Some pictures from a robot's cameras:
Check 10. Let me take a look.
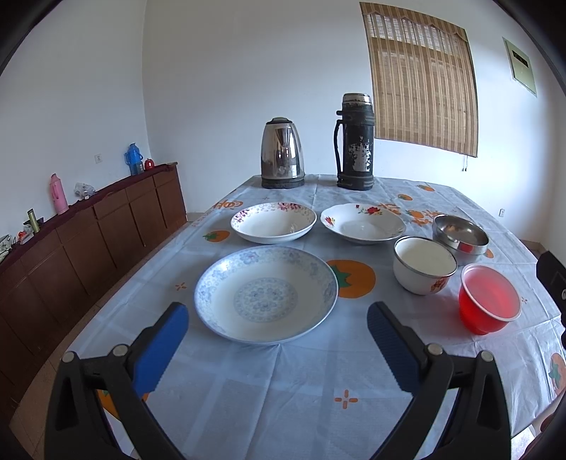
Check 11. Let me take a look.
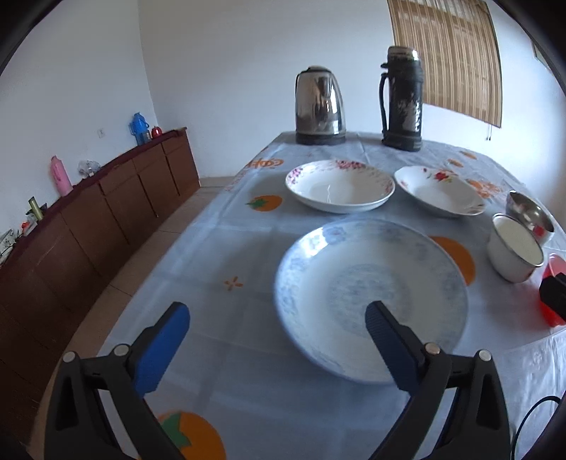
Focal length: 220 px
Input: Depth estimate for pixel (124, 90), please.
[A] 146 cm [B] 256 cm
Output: A
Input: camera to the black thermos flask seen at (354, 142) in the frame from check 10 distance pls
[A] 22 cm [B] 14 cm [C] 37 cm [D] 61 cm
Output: D
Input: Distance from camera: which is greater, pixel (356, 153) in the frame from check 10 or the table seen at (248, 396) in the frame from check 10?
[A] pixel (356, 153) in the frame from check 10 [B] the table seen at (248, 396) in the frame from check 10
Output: A
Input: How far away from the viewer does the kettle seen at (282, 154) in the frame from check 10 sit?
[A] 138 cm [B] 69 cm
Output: B
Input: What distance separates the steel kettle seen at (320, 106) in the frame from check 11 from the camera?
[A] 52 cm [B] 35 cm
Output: A
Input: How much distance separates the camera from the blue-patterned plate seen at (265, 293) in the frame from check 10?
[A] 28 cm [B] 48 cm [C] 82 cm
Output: A
